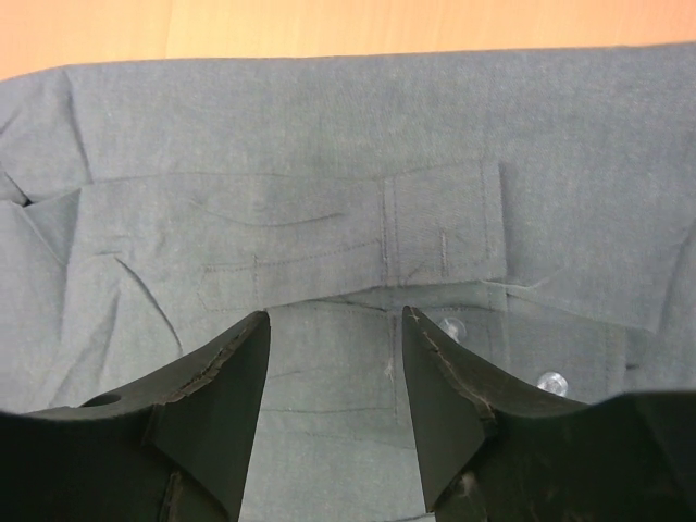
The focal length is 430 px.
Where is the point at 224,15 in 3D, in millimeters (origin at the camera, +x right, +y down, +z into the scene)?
(-61, -121, 208)

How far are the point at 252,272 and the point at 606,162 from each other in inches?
6.46

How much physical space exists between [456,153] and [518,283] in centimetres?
6.1

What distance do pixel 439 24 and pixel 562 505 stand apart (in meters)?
0.19

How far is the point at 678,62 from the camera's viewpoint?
160 mm

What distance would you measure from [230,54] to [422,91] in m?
0.10

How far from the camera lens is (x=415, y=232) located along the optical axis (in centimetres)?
19.3

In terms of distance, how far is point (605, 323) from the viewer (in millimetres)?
175

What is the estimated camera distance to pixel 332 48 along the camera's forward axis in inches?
7.72

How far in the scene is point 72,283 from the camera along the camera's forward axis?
24.3 cm

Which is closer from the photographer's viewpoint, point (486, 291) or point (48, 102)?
point (486, 291)

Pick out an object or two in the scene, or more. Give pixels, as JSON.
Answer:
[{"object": "stitched band", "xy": [326, 246]}]

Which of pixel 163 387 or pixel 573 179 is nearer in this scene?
pixel 163 387

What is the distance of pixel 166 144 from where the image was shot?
219 millimetres

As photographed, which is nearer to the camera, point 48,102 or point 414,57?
point 414,57

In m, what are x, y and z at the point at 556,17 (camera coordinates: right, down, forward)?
(0.083, -0.099, 0.171)

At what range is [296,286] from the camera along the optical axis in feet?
0.69

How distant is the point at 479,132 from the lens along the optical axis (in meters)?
0.18
